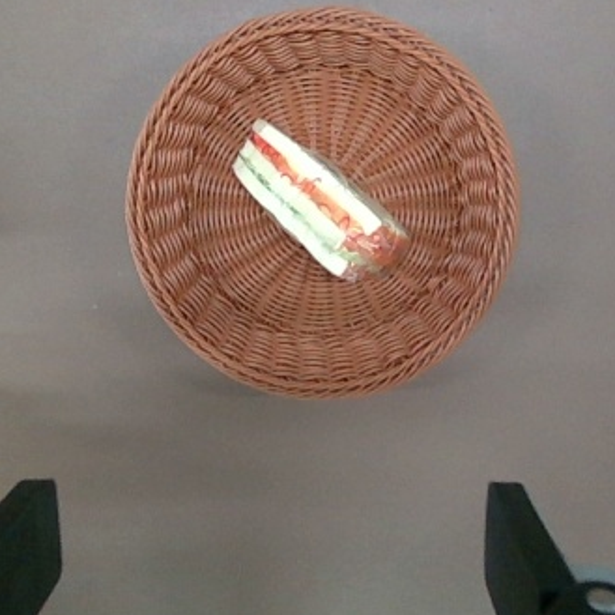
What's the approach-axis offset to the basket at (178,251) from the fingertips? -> 41.6 cm
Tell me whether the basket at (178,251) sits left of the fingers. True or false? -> true
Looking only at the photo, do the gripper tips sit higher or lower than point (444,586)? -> higher
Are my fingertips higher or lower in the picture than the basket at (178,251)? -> lower
